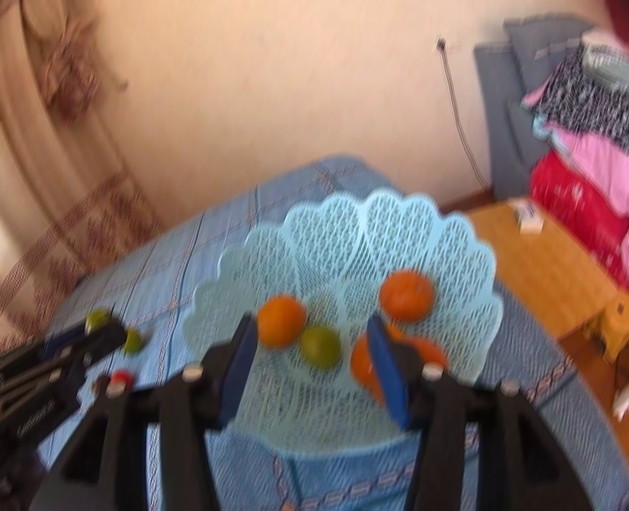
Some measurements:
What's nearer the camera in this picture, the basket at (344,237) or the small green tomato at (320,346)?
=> small green tomato
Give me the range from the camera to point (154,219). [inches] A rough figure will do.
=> 44
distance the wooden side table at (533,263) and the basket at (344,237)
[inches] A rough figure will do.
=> 29
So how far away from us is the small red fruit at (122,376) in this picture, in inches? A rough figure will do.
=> 9
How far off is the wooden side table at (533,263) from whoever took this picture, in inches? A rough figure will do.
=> 25
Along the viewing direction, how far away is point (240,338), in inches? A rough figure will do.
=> 4
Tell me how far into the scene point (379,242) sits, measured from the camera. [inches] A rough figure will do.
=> 9
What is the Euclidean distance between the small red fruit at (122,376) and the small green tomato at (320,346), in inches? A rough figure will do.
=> 9
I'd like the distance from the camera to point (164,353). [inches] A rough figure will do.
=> 10
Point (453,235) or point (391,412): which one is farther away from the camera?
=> point (453,235)
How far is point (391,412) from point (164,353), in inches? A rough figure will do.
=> 10
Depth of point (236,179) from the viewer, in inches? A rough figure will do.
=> 43
